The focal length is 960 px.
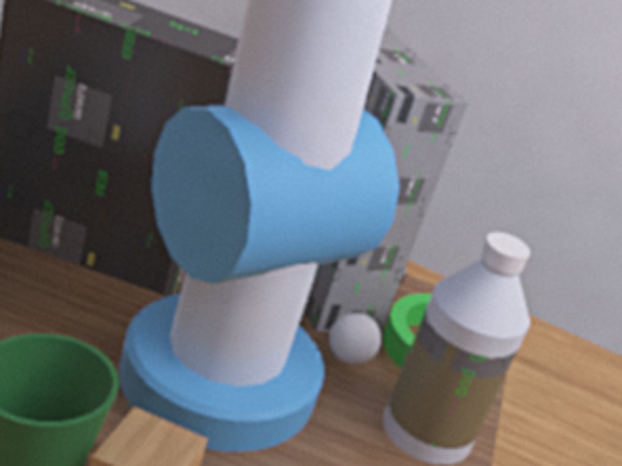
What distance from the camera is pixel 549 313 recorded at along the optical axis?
3.905ft

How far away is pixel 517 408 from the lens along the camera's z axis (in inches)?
30.19

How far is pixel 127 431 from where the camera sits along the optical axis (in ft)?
1.859

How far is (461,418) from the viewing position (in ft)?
2.168

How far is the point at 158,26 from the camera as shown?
694 millimetres

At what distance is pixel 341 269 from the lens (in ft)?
2.461

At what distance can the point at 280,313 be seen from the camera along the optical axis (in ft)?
2.039

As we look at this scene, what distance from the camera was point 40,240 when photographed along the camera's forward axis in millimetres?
768

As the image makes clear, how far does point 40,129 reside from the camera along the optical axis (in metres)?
0.724
